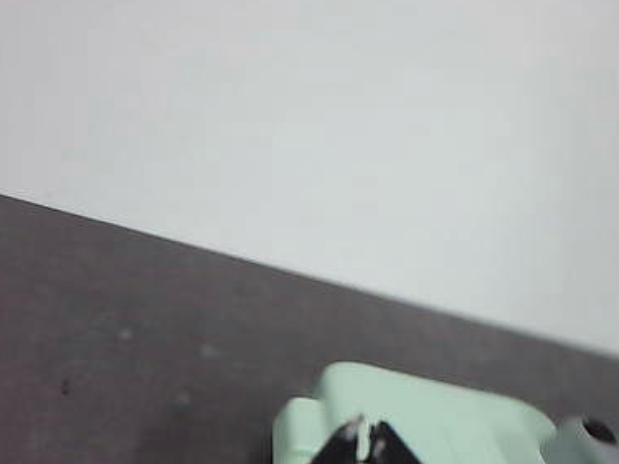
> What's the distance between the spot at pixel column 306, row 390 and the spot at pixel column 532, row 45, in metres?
0.407 m.
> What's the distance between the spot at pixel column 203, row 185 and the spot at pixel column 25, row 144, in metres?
0.163 m.
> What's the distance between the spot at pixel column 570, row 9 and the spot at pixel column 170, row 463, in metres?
0.555 m.
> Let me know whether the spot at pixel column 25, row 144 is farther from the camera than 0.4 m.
Yes.
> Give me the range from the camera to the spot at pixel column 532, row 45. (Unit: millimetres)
732 mm.
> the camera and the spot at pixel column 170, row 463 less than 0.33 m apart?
No.
